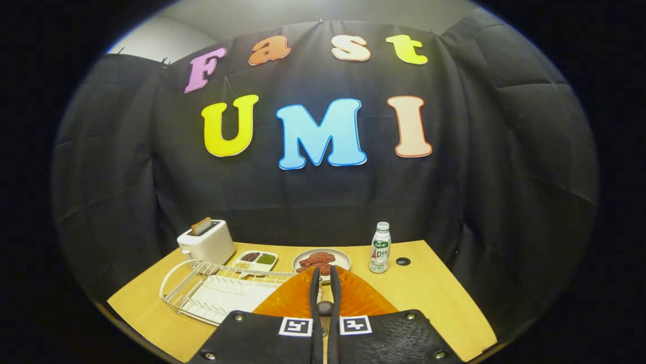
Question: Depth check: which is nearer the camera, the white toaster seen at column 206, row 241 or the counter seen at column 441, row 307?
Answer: the counter

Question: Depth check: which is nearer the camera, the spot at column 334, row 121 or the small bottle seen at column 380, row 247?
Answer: the small bottle seen at column 380, row 247

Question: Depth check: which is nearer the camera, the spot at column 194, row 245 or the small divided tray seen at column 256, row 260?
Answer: the spot at column 194, row 245

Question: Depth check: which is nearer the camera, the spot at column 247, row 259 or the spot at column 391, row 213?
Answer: the spot at column 247, row 259

